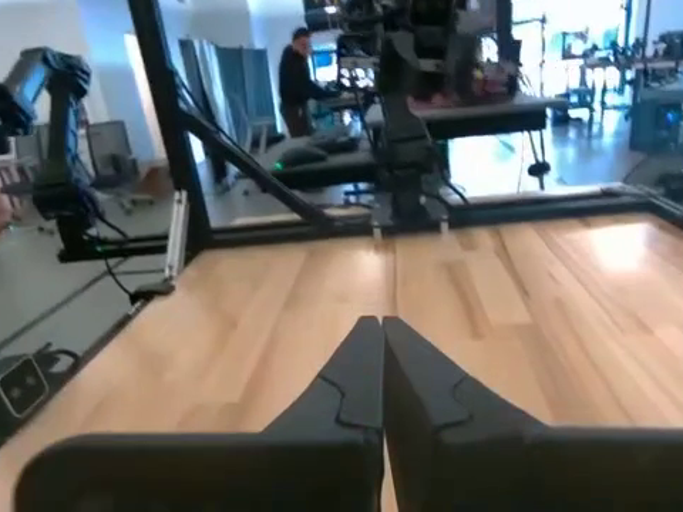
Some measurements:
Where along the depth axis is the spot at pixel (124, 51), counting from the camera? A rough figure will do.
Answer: The distance between the lens and the spot at pixel (124, 51) is 435 cm.
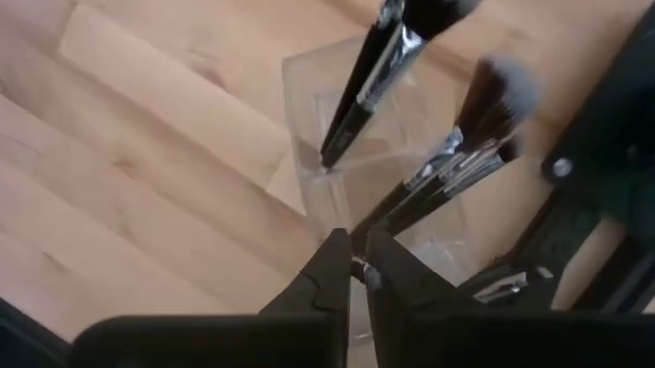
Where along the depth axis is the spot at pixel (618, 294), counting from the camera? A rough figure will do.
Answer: The distance between the lens and the spot at pixel (618, 294) is 21 cm.
